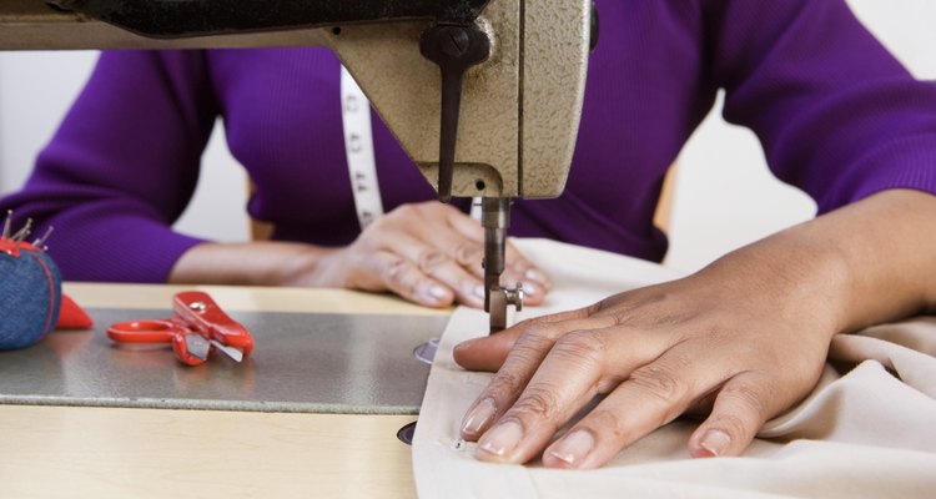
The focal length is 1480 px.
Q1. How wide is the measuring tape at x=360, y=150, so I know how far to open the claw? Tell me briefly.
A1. It's about 0.8 inches across.

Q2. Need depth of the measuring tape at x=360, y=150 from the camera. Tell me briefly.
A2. The measuring tape at x=360, y=150 sits about 40.9 inches away.

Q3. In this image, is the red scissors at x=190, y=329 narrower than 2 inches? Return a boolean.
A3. true

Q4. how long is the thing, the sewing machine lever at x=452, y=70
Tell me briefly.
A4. Roughly 3.0 inches.

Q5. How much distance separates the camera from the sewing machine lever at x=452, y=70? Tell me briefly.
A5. 25.3 inches, roughly.

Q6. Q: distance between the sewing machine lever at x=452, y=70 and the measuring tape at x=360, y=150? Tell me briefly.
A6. Best guess: 15.9 inches.

